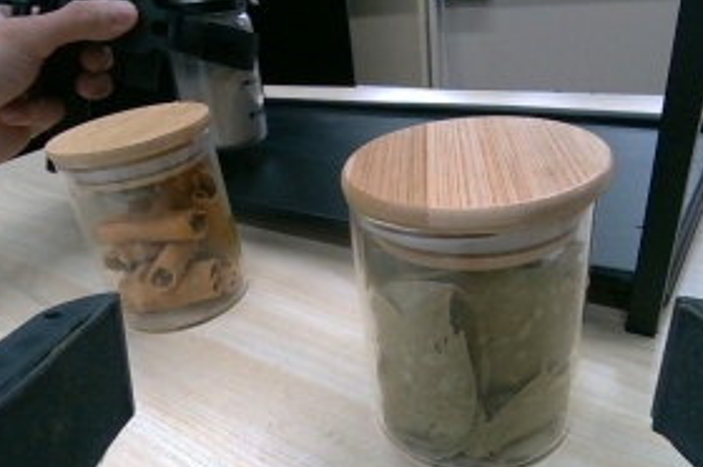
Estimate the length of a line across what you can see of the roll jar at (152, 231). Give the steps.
Physical size ≈ 9.6 cm
Endpoints: (123, 114), (177, 331)
Apparent size = √((177 − 123)² + (331 − 114)²) = 224 px
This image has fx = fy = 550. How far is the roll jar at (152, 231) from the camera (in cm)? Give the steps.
Depth = focal length × physical size / apparent size = 550 × 9.6 / 224 = 23.6 cm
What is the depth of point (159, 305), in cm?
23.2
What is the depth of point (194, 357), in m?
0.231
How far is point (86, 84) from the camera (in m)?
0.347
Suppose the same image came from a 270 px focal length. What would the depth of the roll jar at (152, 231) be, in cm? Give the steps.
Depth = focal length × physical size / apparent size = 270 × 9.6 / 224 = 11.6 cm
